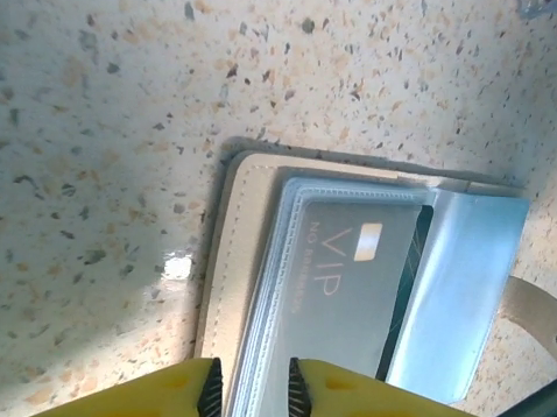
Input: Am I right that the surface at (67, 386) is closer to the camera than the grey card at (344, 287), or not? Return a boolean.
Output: true
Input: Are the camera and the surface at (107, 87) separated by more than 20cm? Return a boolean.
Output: false
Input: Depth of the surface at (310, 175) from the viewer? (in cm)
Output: 11.7cm
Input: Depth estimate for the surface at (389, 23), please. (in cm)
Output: 12.3cm
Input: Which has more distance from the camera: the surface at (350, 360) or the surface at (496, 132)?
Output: the surface at (496, 132)
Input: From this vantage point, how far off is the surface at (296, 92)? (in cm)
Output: 11.0cm
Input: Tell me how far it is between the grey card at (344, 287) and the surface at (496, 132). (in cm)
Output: 9.3cm
